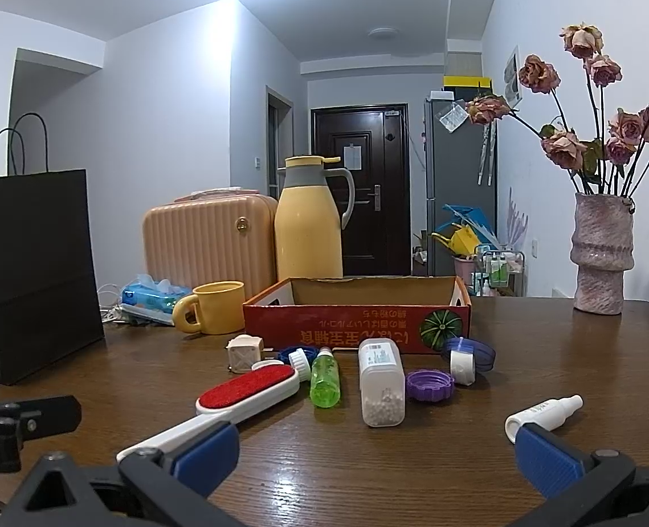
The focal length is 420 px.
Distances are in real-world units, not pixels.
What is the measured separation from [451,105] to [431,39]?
140.0cm

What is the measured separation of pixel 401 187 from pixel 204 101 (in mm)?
2717

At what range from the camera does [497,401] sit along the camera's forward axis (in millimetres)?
414

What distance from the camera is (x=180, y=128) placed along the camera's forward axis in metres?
3.153

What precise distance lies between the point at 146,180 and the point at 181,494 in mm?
3597

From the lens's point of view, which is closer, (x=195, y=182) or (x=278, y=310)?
(x=278, y=310)

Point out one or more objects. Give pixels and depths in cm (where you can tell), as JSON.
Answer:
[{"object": "purple cap", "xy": [429, 385], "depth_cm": 43.2}, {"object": "white pill bottle", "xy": [382, 381], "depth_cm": 37.7}, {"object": "small white dropper bottle", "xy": [542, 413]}, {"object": "green bottle", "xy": [324, 381], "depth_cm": 43.6}, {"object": "white cap", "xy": [461, 364], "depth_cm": 44.8}]

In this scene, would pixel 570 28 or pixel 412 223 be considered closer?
pixel 570 28

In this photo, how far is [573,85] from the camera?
4.289 feet

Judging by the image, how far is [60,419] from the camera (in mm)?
167

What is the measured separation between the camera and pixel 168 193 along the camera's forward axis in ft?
10.637

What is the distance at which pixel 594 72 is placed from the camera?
536 millimetres

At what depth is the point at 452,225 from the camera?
10.043 ft

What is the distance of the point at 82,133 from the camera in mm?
3377

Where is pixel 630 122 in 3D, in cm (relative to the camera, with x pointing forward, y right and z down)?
(55.8, 50.4, -26.6)

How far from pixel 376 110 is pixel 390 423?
5.045 meters

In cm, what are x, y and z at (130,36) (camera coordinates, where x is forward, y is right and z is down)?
(316.9, -180.4, -210.9)

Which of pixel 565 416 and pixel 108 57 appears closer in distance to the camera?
pixel 565 416
